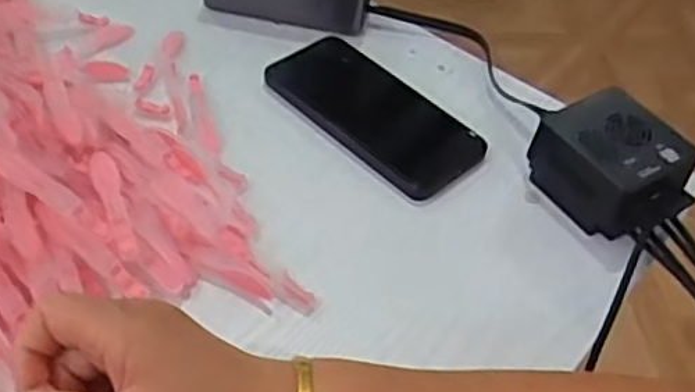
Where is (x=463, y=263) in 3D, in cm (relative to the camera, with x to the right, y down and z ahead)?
(7.0, 4.1, 47.5)

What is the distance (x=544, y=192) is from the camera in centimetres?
51.7

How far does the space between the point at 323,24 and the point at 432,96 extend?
4.51 inches

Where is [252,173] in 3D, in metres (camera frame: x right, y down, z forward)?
(-0.061, -0.015, 0.504)

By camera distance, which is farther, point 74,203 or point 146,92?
point 146,92

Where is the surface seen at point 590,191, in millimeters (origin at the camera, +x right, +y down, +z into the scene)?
(149, -3, 485)

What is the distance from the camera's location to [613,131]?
1.657 ft

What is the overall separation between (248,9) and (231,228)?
0.233m

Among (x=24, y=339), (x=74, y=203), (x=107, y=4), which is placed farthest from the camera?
(x=107, y=4)

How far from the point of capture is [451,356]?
43.2cm

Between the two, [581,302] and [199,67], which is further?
[199,67]

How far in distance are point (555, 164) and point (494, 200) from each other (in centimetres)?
4.6

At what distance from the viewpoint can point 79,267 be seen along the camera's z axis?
427 millimetres

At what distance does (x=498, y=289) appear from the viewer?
18.27 inches

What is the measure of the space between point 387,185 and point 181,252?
0.143m

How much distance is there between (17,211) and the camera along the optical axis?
0.423 m

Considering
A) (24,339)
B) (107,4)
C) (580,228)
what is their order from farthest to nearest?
(107,4) → (580,228) → (24,339)

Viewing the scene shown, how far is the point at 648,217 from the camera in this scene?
49.9 centimetres

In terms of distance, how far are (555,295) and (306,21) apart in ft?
0.971

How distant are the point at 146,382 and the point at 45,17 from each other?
1.234 feet

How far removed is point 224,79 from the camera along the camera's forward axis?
1.869 ft

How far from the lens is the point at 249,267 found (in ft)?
1.454

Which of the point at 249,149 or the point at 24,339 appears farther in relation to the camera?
the point at 249,149
